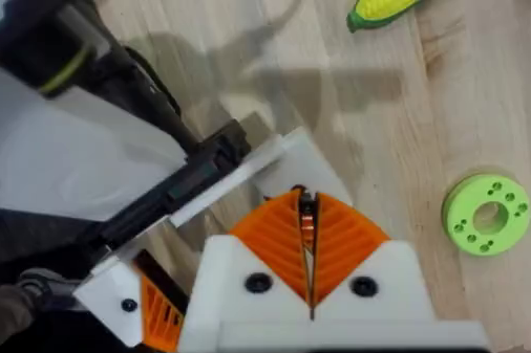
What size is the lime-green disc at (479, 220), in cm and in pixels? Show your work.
Actual span ~ 8.7 cm
Edge pixels: (456, 244), (517, 183)
Span in the image = sqrt((517 - 456)**2 + (244 - 183)**2) = 86 px
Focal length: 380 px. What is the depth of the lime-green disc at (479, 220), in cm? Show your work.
Depth = focal length * actual span / span in the image = 380 * 8.7 / 86 = 38.4 cm
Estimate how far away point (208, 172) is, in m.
0.20
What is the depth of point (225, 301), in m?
0.12
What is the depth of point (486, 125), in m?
0.40
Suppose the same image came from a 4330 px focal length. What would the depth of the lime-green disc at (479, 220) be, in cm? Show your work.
Depth = focal length * actual span / span in the image = 4330 * 8.7 / 86 = 438.0 cm
